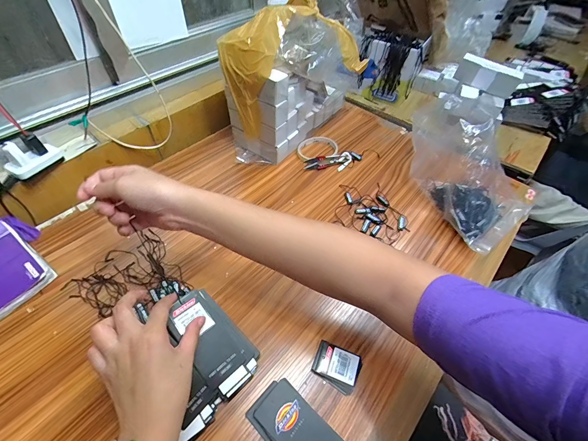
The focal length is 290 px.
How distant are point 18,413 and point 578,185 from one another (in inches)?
53.95

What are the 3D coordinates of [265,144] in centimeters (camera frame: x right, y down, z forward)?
(-5.9, -15.4, 57.9)

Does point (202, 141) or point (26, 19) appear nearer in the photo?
point (26, 19)

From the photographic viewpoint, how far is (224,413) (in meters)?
0.33

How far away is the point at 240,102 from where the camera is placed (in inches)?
21.11

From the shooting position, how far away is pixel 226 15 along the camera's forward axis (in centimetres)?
70.5

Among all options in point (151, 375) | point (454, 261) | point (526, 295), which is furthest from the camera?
point (526, 295)

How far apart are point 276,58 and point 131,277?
0.41 meters

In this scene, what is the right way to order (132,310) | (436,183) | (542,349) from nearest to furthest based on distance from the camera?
(542,349), (132,310), (436,183)

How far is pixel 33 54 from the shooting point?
45.3 centimetres

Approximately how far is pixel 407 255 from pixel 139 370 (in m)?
0.28

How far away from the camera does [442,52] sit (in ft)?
2.48

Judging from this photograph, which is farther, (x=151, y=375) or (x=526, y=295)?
(x=526, y=295)

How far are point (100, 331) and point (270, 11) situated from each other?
49.2 centimetres

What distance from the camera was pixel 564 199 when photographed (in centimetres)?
90.7

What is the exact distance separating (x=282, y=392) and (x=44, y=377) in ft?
0.97

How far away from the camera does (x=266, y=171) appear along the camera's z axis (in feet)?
1.96

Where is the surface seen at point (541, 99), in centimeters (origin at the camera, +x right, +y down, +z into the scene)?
(58.1, -28.4, 67.4)

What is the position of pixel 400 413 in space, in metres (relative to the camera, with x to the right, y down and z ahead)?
(0.122, 0.222, 0.331)

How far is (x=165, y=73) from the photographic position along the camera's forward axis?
0.64m

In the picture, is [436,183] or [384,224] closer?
[384,224]

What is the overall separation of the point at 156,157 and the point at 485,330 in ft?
2.05

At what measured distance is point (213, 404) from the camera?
0.33 m
